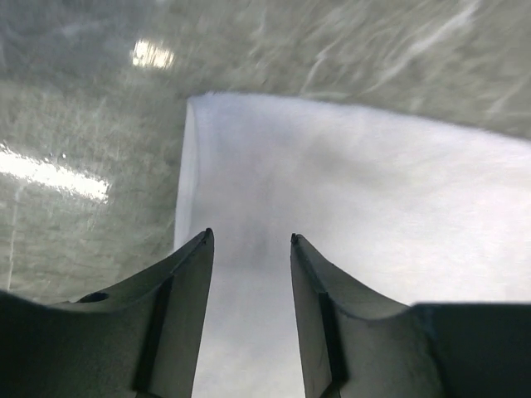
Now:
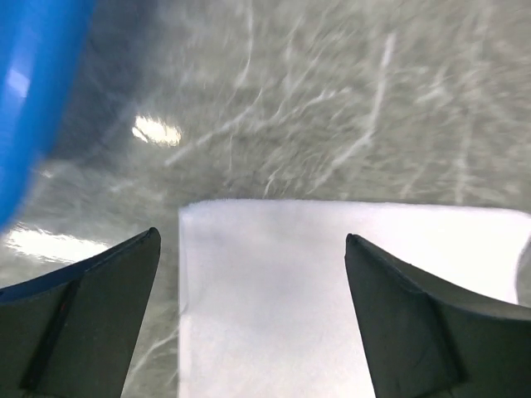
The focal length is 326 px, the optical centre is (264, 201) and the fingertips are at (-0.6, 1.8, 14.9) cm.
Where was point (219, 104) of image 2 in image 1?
out of view
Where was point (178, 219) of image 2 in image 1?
[186, 114]
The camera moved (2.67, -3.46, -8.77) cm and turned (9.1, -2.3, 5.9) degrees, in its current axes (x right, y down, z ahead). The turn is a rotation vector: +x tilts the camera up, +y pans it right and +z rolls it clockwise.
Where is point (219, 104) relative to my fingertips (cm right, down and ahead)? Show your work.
Same point in image 1: out of view, so can't triangulate
Depth by eye: about 25.5 cm
Right of the camera = (x - centre x) * depth / focal length = (219 - 264) * 25.5 / 326 = -3.5 cm
Down from the camera = (y - centre y) * depth / focal length = (104 - 201) * 25.5 / 326 = -7.6 cm
Offset = (right, down, depth) - fingertips = (-3.5, -7.6, 25.5) - (-0.6, 1.8, 14.9) = (-2.9, -9.4, 10.6) cm
Between the fingers? no
